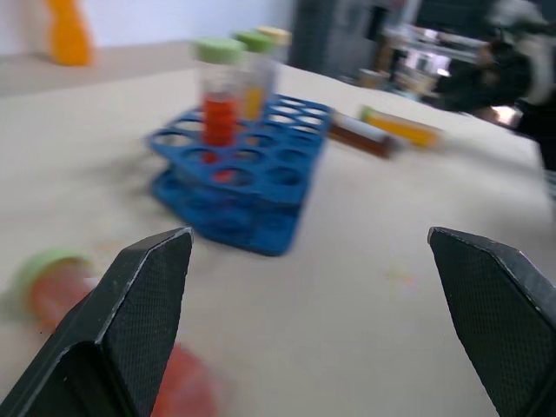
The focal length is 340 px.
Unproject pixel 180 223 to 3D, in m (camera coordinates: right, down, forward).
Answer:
(-0.073, 0.010, 0.255)

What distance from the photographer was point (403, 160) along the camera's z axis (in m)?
0.43

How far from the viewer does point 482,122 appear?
66.6 cm

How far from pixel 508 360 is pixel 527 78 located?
433 mm

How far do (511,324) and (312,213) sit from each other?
229 mm

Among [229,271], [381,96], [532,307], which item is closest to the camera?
[532,307]

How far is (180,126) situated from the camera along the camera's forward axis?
0.32m

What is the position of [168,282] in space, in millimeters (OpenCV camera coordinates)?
(-26, 18, 82)

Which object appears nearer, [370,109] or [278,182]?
[278,182]

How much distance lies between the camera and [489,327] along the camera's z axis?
72 millimetres

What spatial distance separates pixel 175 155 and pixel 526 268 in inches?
8.88

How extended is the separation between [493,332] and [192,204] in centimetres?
22.8

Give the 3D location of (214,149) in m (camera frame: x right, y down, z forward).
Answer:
(-0.050, -0.046, 0.266)

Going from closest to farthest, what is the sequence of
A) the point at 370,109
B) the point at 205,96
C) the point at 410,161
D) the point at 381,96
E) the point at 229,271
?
the point at 229,271
the point at 205,96
the point at 410,161
the point at 370,109
the point at 381,96

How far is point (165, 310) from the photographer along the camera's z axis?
3.14 inches

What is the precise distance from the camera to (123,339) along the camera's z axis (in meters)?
0.06

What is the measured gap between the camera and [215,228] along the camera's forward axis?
0.809 feet

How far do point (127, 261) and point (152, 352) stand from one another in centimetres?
2.0

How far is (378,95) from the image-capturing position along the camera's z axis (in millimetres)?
694

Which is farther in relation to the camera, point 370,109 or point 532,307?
point 370,109

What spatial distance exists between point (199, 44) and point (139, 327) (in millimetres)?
219

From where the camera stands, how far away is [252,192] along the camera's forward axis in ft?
0.73

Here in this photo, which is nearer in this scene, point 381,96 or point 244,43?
point 244,43
